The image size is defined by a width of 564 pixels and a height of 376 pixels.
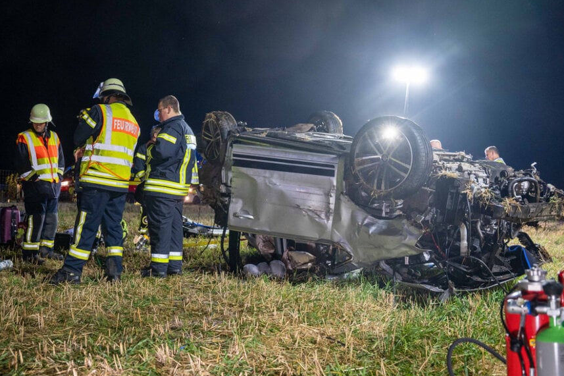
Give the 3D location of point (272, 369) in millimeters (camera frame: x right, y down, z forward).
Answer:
(-49, 970, 2385)

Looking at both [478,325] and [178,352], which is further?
[478,325]

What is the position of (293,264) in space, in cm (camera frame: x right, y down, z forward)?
(13, 83, 483)

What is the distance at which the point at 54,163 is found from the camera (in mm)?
5794

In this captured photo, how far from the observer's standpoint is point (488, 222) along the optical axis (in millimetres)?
4351

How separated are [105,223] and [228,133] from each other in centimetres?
166

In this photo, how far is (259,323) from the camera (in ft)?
10.4

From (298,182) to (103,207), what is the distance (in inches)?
77.6

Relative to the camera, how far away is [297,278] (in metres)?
4.75

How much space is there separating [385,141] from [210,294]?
2.09 meters

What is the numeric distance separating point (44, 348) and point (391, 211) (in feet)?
9.89

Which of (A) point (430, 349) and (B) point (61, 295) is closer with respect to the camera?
(A) point (430, 349)

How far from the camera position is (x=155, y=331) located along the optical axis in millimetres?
2960

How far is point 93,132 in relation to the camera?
4.41 metres

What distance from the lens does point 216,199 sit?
5507 millimetres

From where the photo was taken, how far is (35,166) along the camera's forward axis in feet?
18.4

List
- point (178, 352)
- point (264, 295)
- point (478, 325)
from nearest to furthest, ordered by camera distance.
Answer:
point (178, 352) → point (478, 325) → point (264, 295)

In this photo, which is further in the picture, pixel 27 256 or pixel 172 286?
pixel 27 256

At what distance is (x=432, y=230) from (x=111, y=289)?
9.98 ft

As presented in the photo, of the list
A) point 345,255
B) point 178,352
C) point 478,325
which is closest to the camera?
point 178,352

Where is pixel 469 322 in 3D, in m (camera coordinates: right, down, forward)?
(1.36, 0.98, 3.24)

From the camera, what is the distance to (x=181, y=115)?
199 inches

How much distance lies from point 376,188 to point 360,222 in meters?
0.39
